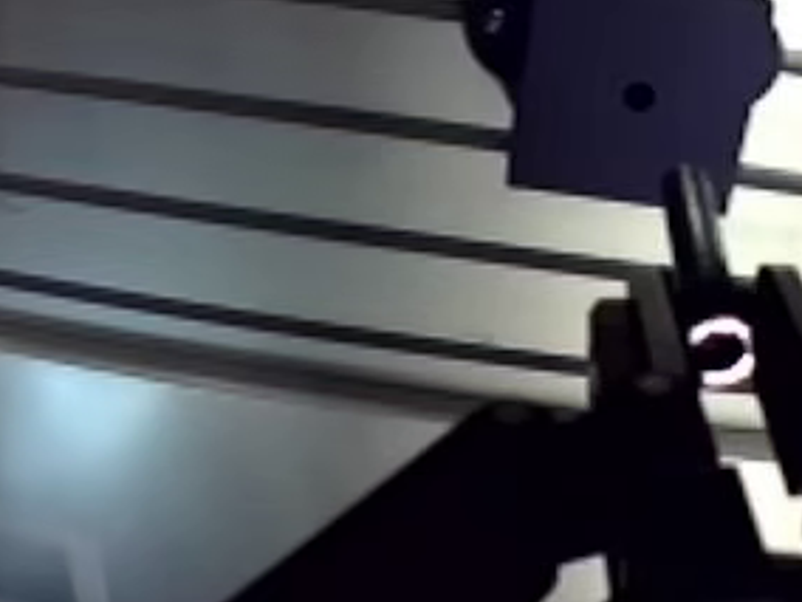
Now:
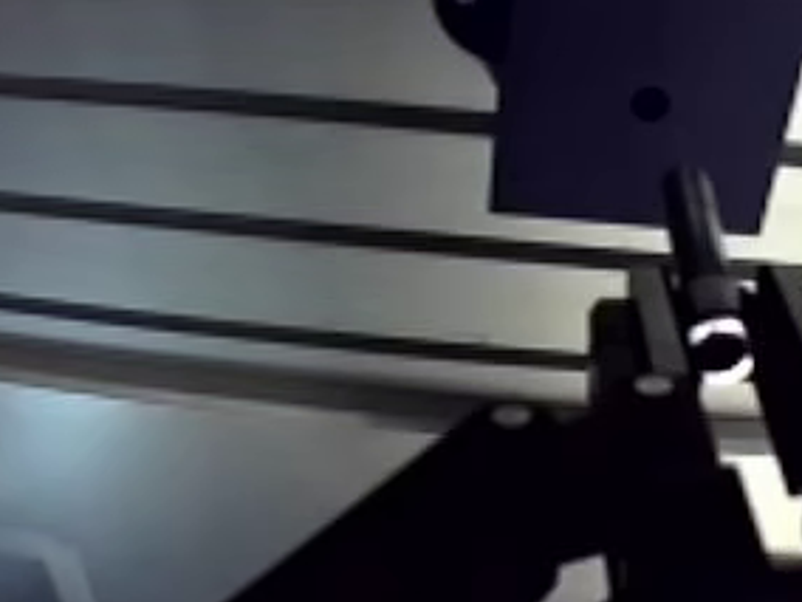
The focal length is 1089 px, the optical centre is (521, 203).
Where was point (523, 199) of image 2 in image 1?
[533, 175]
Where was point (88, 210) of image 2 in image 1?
[150, 205]
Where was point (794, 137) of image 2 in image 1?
[750, 159]
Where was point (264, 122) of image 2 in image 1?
[313, 131]
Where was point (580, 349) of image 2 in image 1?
[579, 351]
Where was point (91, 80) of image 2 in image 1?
[168, 85]
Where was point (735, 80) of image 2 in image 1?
[706, 80]
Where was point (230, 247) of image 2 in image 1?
[272, 243]
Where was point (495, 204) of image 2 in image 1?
[510, 180]
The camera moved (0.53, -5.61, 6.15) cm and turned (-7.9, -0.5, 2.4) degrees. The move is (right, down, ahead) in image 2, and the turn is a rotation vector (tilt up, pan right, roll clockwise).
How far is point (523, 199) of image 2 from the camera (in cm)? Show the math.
Match in image 1: (533, 175)
Lens distortion: small
Without the rotation = (533, 175) rotated by (7.9, 0.5, -2.4) degrees = (538, 23)
Shift in y = 23 - 199 = -176 px
Pixels from centre = 23 - 203 = -180 px
Depth = (focal length * move down - pixels from centre * move ahead) / shift = (1089 * (-5.61) - (-180) * 6.15) / (-176) = (-6109.29 - (-1107)) / (-176) = -5002.29 / (-176) = 28.4 cm
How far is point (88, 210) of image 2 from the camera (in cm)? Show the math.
Match in image 1: (150, 205)
Lens distortion: too large to triangulate
Depth: about 37.9 cm
